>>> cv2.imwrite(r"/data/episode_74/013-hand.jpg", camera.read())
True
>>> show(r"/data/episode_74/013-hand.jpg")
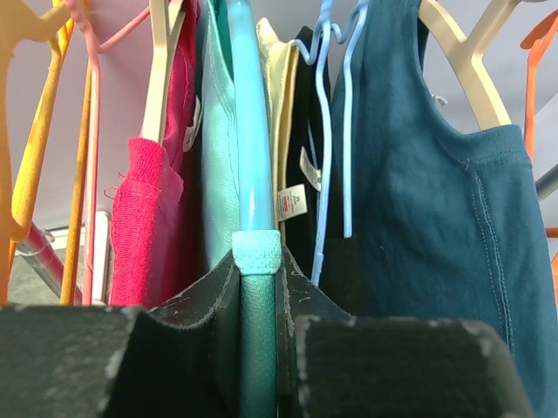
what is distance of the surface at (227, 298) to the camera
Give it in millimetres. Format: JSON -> {"answer_mm": 86}
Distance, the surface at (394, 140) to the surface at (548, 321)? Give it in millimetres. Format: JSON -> {"answer_mm": 178}
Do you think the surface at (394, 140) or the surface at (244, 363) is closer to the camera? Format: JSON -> {"answer": "surface at (244, 363)"}
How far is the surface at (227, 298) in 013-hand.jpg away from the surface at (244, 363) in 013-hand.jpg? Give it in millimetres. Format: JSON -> {"answer_mm": 29}
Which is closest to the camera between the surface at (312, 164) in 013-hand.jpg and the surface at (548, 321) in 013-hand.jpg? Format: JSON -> {"answer": "surface at (548, 321) in 013-hand.jpg"}
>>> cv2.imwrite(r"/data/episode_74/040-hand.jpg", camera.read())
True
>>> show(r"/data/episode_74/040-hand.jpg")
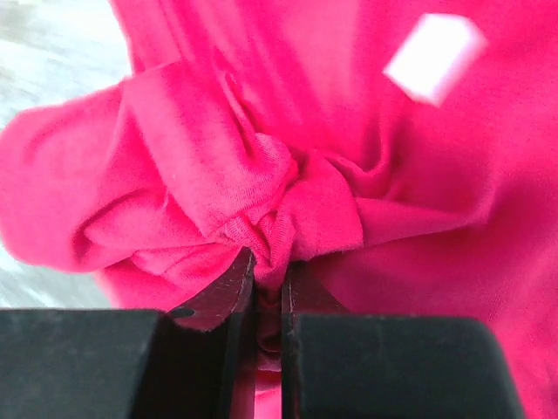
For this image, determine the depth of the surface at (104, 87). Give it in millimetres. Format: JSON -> {"answer_mm": 159}
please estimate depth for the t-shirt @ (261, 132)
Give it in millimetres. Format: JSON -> {"answer_mm": 136}
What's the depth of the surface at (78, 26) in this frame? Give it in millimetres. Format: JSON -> {"answer_mm": 153}
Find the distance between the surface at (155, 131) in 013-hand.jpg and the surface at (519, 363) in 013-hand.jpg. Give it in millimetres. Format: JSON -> {"answer_mm": 206}
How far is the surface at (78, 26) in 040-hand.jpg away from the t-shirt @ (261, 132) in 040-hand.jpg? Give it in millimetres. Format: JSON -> {"answer_mm": 100}
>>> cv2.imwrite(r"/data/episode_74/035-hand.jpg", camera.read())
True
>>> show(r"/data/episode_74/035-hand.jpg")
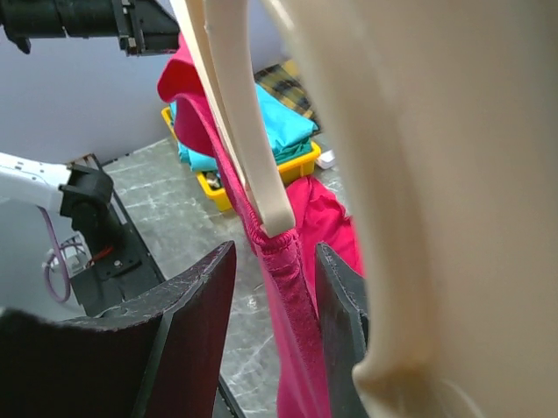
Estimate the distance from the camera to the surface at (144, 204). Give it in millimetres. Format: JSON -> {"answer_mm": 724}
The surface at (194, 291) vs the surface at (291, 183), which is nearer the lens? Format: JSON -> {"answer": "surface at (194, 291)"}
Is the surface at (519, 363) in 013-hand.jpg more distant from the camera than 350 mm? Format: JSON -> {"answer": false}
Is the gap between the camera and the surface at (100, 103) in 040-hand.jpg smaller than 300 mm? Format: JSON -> {"answer": true}
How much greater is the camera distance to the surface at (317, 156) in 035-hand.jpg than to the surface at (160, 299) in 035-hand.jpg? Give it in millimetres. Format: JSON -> {"answer_mm": 619}
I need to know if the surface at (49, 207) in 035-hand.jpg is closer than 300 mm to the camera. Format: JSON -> {"answer": false}
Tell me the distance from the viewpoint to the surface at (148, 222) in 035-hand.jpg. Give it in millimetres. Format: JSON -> {"answer_mm": 688}
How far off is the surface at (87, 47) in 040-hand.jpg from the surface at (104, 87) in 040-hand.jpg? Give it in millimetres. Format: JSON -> {"answer_mm": 18}
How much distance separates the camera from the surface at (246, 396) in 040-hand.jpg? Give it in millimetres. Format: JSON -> {"answer_mm": 75}
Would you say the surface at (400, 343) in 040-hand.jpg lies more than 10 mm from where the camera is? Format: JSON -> {"answer": true}
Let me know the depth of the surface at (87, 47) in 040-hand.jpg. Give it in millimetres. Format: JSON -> {"answer_mm": 155}
